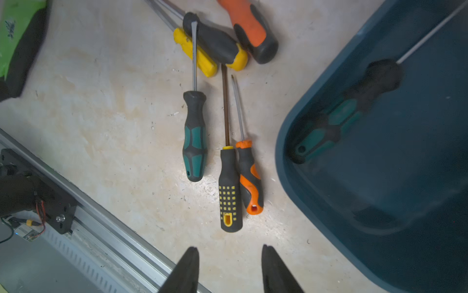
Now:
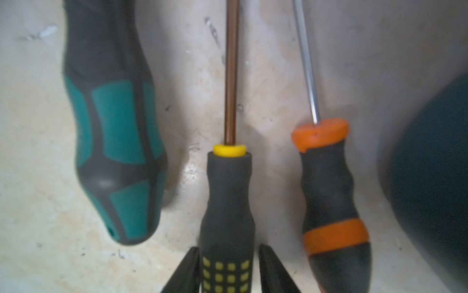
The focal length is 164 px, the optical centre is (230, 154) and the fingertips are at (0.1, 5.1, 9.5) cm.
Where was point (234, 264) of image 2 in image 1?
[229, 187]
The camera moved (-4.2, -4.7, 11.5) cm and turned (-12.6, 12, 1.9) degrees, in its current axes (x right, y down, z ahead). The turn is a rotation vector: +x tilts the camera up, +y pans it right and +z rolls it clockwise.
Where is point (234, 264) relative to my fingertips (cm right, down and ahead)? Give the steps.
In image 1: (229, 187)
Lens distortion: small
With the camera's turn undone = (229, 187) rotated by (12.6, -12, -1.9) degrees = (195, 151)
Parallax in y = 151 − 264 = -113 px
Pixels from centre = 151 − 154 = -3 px
Depth = (focal length × move down − pixels from centre × move ahead) ÷ parallax = (164 × (-4.7) − (-3) × 11.5) ÷ (-113) = (-770.8 − (-34.5)) ÷ (-113) = -736.3 ÷ (-113) = 6.5 cm
Right of the camera ≈ 0.2 cm
Down from the camera ≈ 4.1 cm
From the fingertips = (right, down, depth) − fingertips = (0.2, 4.1, 6.5) − (0.1, 5.1, 9.5) = (0.1, -1.0, -3.0) cm
Is that point where the fingertips would close? no
